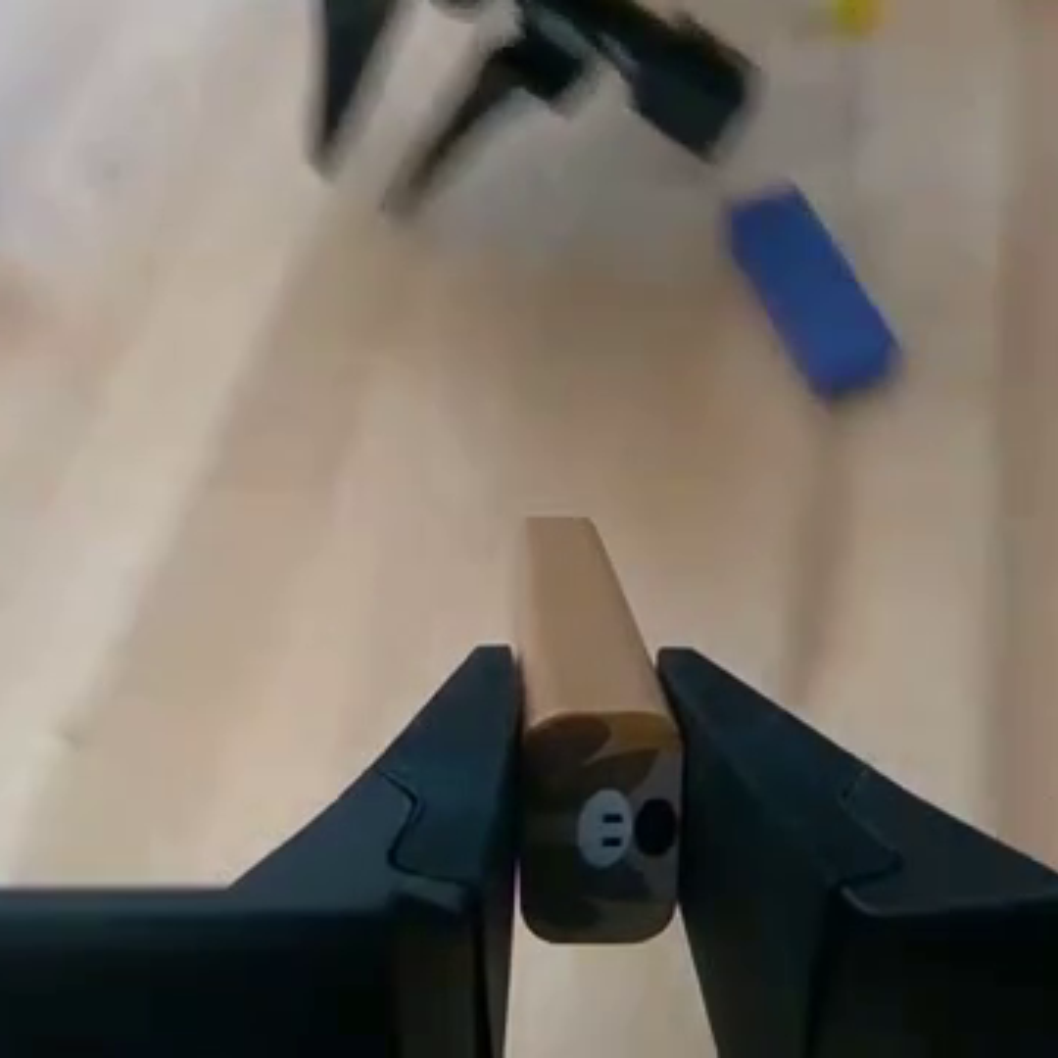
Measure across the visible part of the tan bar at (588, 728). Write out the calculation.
Actual span ~ 1.4 cm
Edge pixels: (523, 730), (676, 726)
Span in the image = sqrt((676 - 523)**2 + (730 - 726)**2) = 153 px
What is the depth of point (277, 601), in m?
0.282
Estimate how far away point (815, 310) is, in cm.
28.6
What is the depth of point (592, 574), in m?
0.126
